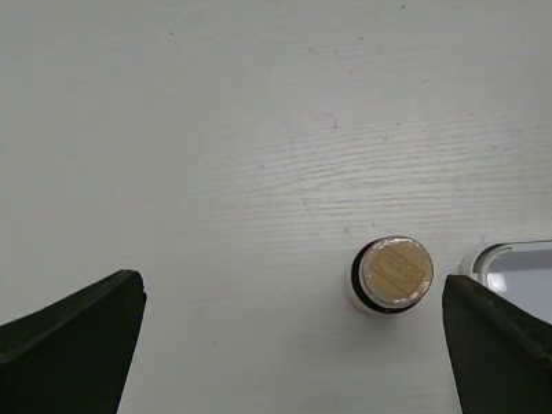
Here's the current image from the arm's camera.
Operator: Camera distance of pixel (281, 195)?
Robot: 37.5 cm or so.
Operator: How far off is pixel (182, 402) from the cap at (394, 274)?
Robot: It's about 21.5 cm.
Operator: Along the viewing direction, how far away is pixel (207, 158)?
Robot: Roughly 38.7 cm.
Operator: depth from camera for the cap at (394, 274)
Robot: It's about 20.7 cm away.
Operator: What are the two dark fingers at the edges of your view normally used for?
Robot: They are normally used for gripping and picking up objects.
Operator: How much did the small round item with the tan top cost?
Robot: I can't tell its price from the photo.
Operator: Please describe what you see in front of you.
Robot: I see a pale surface with a faint wood grain and a few dark specks. A small round item with a tan top sits toward the lower right, and a pale object with rounded corners is partly in view at the right edge. Two dark gripper fingers reach in from the lower corners.
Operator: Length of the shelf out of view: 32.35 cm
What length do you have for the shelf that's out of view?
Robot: 32.35 cm
